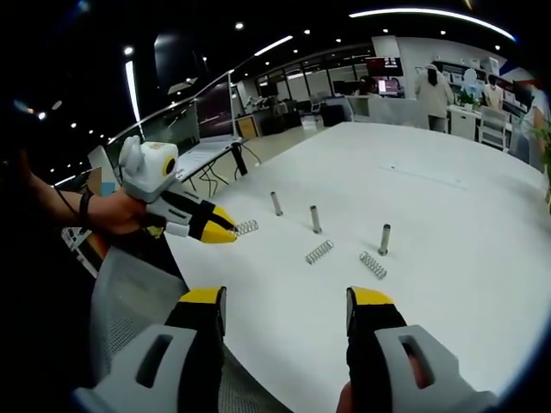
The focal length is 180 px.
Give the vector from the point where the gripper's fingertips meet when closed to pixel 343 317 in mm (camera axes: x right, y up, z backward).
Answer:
(76, -80, -76)

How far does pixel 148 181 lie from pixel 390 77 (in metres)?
3.637

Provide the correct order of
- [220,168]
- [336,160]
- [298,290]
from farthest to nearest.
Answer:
[220,168]
[336,160]
[298,290]

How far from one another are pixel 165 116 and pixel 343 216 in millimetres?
6585

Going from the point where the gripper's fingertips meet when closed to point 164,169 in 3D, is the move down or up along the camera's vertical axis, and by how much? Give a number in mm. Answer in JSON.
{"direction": "up", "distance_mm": 113}

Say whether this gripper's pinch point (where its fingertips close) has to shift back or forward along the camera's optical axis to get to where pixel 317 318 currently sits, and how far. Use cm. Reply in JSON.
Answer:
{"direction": "forward", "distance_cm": 8.6}

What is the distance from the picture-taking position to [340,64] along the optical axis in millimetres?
4190

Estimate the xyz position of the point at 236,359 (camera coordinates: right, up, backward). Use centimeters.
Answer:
(-6.4, -20.5, -18.3)

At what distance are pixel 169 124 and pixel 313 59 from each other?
17.079 ft

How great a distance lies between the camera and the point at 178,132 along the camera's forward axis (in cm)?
499.6

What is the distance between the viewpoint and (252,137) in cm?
497.9

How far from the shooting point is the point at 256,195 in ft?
1.750

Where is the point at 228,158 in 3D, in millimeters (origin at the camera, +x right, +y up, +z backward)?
(-1228, 1174, -3897)

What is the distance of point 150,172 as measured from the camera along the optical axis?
171mm

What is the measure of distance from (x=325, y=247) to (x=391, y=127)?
0.901 m

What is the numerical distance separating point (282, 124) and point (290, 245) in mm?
5066

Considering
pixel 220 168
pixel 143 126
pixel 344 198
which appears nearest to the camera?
pixel 344 198

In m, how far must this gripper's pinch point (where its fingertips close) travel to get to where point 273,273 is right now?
0.176

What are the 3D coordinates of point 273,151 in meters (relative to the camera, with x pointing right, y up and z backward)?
(-0.193, 1.224, -3.611)

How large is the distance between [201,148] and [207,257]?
19.18 inches

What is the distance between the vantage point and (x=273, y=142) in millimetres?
4228

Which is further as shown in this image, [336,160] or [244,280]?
[336,160]

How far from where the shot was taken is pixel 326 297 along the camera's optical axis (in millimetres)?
234

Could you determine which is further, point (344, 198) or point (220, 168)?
point (220, 168)

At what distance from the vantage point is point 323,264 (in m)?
0.283

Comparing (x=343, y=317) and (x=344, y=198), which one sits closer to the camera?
(x=343, y=317)

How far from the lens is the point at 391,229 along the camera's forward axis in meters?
0.296
